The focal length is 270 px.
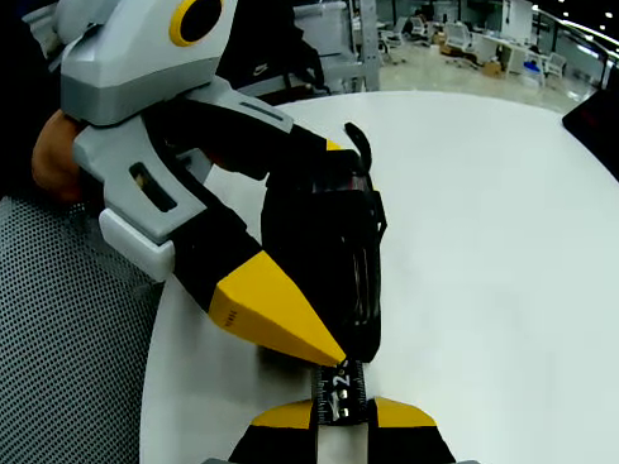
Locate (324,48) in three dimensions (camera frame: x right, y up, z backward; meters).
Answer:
(0.033, 0.727, -0.876)

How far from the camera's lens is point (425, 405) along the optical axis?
0.344ft

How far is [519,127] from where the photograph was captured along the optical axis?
278 mm

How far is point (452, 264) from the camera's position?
0.156 meters

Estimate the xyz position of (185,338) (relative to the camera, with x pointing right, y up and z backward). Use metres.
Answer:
(-0.086, -0.068, -0.158)

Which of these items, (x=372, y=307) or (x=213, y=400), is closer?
(x=372, y=307)

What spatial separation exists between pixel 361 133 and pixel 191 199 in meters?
0.248

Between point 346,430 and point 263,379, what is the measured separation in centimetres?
5.4

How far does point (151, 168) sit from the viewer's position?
0.294 ft

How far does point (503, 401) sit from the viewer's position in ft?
0.304

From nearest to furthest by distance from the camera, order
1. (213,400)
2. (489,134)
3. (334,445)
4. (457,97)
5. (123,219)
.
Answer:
(123,219)
(334,445)
(213,400)
(489,134)
(457,97)

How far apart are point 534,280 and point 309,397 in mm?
167

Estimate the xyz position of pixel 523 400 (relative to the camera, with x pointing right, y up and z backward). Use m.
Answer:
(0.115, -0.089, -0.089)

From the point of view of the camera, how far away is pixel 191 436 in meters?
0.112

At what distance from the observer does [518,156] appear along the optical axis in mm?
228

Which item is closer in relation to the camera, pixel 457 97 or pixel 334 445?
pixel 334 445

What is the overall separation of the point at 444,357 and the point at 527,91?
145.76 inches

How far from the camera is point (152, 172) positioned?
0.089m

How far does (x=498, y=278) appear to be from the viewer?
142mm

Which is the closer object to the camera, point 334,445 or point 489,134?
point 334,445

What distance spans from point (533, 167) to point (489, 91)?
2.827 meters

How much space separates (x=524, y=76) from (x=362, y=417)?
15.034 feet

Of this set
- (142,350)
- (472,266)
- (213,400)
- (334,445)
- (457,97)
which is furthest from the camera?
(457,97)
